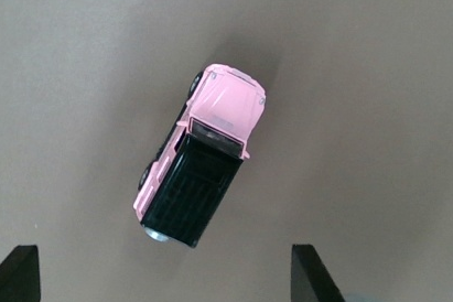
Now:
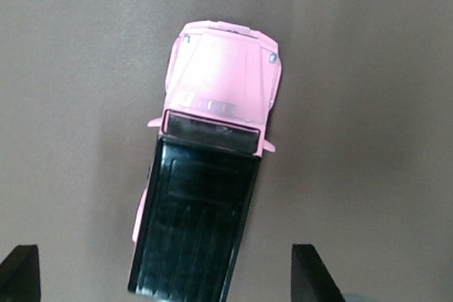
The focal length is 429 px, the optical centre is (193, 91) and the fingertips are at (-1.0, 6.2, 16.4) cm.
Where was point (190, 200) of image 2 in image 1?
[195, 176]
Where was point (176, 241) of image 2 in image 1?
[180, 199]
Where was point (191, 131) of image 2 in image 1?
[204, 135]
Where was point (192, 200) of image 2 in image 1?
[196, 176]
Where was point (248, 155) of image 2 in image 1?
[235, 157]
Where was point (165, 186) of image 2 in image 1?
[183, 164]
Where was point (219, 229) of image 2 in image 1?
[208, 198]
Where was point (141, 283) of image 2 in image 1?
[149, 221]
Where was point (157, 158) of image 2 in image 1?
[180, 144]
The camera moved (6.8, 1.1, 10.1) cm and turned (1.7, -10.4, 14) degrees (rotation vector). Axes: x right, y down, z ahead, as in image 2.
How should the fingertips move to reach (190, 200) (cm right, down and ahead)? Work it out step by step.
In image 1: (195, 176)
Lens distortion: small
With the camera's turn undone = (195, 176) rotated by (-1.7, 10.4, -14) degrees = (296, 178)
Shift in x = 296 − 190 = 106 px
Pixels from centre = 296 − 193 = 103 px
Depth = (focal length × move right − pixels from centre × move ahead) / shift = (429 × 6.8 − 103 × 10.1) / 106 = (2917.2 − 1040.3) / 106 = 1876.9 / 106 = 17.7 cm
Right of the camera = (x − centre x) × depth / focal length = (190 − 193) × 17.7 / 429 = -0.1 cm
Down from the camera = (y − centre y) × depth / focal length = (200 − 91) × 17.7 / 429 = 4.5 cm
Offset = (right, down, depth) − fingertips = (-0.1, 4.5, 17.7) − (-1.0, 6.2, 16.4) = (0.9, -1.7, 1.3) cm
Would the fingertips close on that exact spot? maybe
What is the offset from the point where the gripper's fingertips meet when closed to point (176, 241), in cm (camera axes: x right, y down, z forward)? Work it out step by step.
In image 1: (180, 199)
Lens distortion: small
With the camera's turn undone = (180, 199) rotated by (-1.7, 10.4, -14) degrees = (287, 205)
Shift in x = 287 − 176 = 111 px
Pixels from centre = 287 − 193 = 94 px
Depth = (focal length × move right − pixels from centre × move ahead) / shift = (429 × 6.8 − 94 × 10.1) / 111 = (2917.2 − 949.4) / 111 = 1967.8 / 111 = 17.7 cm
Right of the camera = (x − centre x) × depth / focal length = (176 − 193) × 17.7 / 429 = -0.7 cm
Down from the camera = (y − centre y) × depth / focal length = (241 − 91) × 17.7 / 429 = 6.2 cm
Offset = (right, down, depth) − fingertips = (-0.7, 6.2, 17.7) − (-1.0, 6.2, 16.4) = (0.3, 0.0, 1.3) cm
Would the fingertips close on that exact spot? maybe
